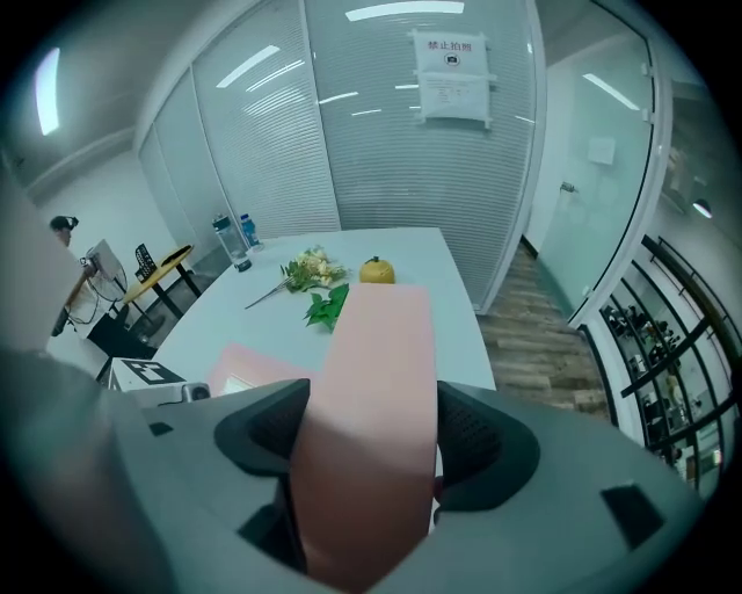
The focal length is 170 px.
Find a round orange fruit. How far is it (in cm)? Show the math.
Location: (377, 270)
Endpoints: (359, 270), (393, 270)
Size in pixels = 393 - 359 = 34 px
Actual size ≈ 9.0 cm
Distance from the camera = focal length × actual size / size in pixels = 170 × 9.0 / 34 = 45.0 cm
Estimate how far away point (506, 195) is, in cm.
72.6
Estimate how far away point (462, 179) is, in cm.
75.7
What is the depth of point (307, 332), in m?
0.406
